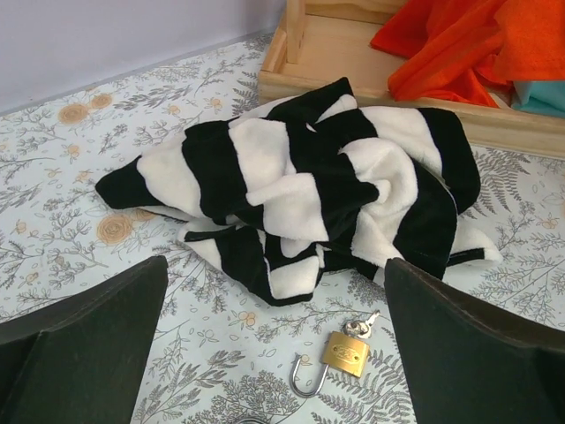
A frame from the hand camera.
> What distance is the spot at (303,367) from the camera at?
The distance from the camera to the spot at (303,367) is 34.9 centimeters.
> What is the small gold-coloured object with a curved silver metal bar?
A padlock
> Along the viewing direction, how far away is the spot at (421,121)?
The spot at (421,121) sits 38.2 centimeters from the camera.
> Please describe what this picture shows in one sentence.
A black-and-white striped cloth lies crumpled on a floral-patterned surface near an open brass padlock and a wooden box holding orange and teal fabric, with two dark gripper fingers in the foreground.
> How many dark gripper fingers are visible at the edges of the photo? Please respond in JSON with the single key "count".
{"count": 2}
